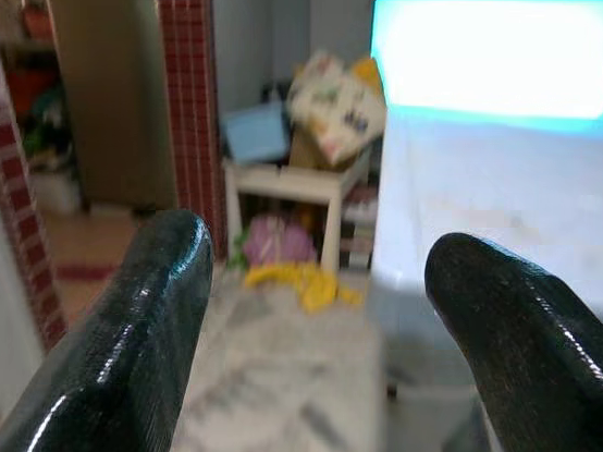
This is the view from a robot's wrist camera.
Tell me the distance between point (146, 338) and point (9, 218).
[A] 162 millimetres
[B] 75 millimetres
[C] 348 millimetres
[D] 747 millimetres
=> D
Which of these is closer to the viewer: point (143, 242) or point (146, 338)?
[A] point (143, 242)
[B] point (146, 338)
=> B
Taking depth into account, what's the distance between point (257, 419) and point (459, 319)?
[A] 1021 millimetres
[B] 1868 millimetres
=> A
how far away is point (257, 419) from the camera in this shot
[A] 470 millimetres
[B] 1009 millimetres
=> B
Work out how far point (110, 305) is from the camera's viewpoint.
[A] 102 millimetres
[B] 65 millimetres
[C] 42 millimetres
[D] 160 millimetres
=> B
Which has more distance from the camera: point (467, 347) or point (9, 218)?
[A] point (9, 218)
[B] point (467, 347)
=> A
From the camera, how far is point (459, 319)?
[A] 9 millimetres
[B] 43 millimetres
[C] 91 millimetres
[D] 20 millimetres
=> C
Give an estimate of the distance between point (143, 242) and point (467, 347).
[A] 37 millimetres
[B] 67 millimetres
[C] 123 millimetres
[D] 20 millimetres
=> B
